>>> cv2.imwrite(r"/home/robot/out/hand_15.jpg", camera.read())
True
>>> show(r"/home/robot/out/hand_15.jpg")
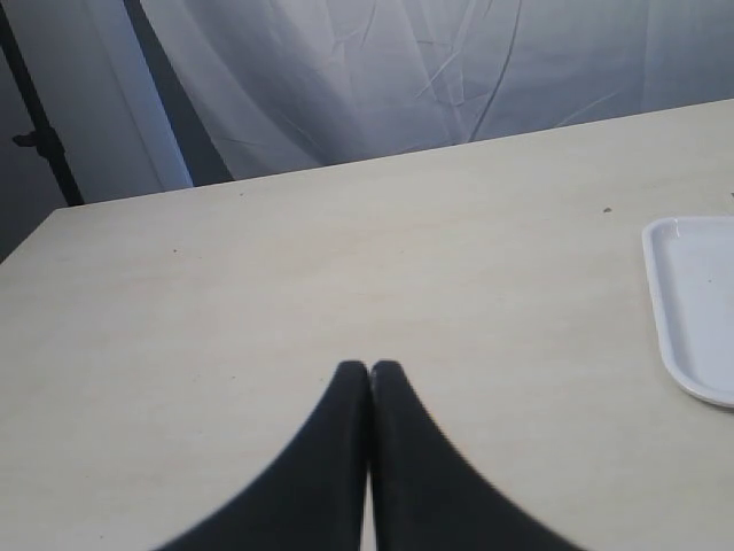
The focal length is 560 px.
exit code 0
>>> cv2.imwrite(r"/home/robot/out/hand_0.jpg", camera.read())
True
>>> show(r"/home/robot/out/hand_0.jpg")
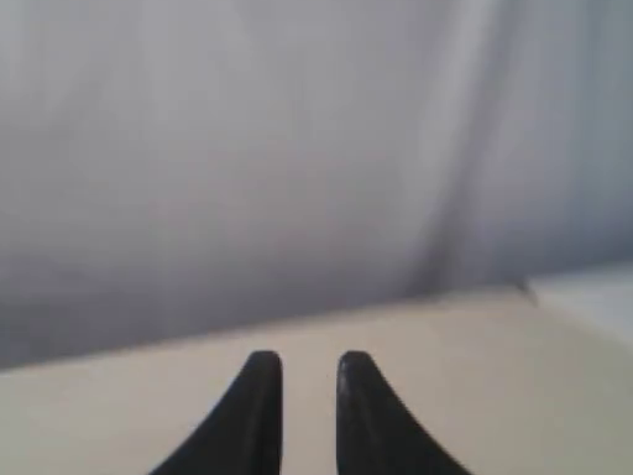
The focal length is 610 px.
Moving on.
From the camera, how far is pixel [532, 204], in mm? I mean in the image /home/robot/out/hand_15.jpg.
515
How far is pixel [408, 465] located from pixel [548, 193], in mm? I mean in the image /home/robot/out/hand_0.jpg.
1142
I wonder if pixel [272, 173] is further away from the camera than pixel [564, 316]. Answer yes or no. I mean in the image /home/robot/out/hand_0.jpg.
no
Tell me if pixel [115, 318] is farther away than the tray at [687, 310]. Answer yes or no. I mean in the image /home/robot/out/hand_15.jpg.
yes
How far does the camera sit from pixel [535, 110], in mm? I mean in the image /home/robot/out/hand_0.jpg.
1052
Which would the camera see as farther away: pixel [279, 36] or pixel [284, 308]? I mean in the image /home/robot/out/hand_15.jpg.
pixel [279, 36]
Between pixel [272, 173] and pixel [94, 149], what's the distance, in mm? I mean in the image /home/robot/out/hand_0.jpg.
244
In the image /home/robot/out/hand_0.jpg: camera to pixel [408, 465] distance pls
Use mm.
78
